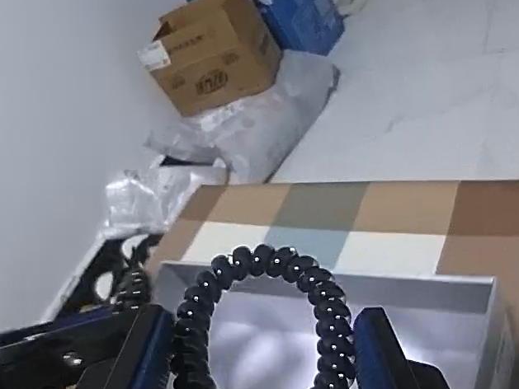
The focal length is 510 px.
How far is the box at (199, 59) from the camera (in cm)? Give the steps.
Physical span ≈ 29.1 cm
Edge pixels: (157, 82), (265, 25)
Span in the image = √((265 − 157)² + (82 − 25)²) = 122 px
Distance from the camera = focal length × physical span ÷ span in the image = 510 × 29.1 ÷ 122 = 121.6 cm
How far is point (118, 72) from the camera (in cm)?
119.9
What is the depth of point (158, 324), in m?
0.11
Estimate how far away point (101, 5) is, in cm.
115.2
